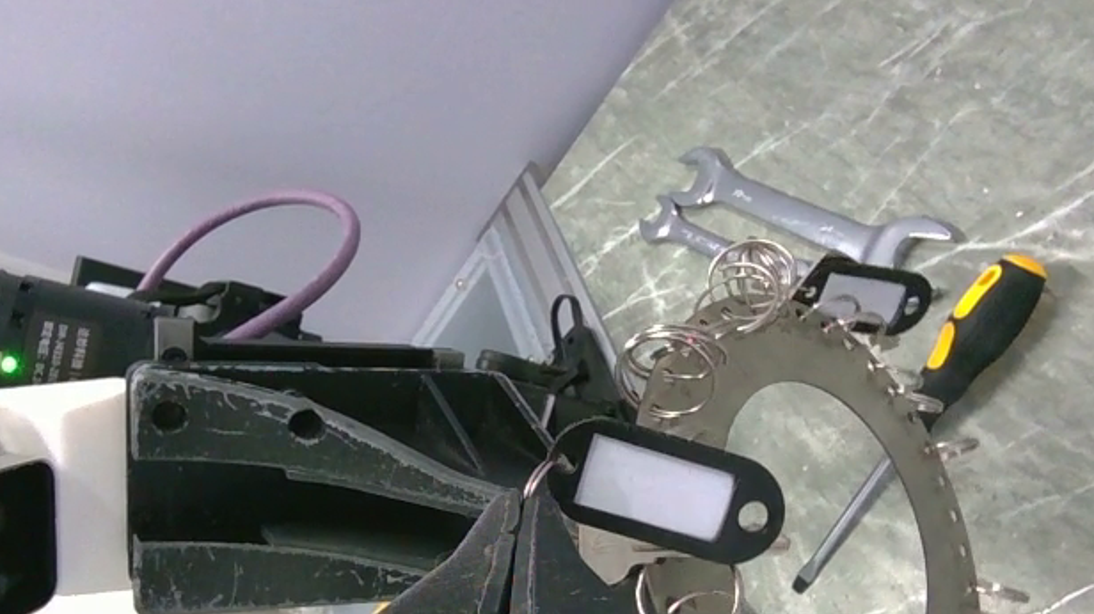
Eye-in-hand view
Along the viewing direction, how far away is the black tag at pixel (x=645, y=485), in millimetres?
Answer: 185 millimetres
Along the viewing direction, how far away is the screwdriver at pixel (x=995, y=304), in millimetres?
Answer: 342 millimetres
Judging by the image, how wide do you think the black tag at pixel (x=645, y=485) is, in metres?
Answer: 0.026 metres
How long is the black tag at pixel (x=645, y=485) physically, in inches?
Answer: 2.3 inches
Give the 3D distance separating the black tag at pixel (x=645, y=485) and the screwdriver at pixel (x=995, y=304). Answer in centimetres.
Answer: 24.3 centimetres
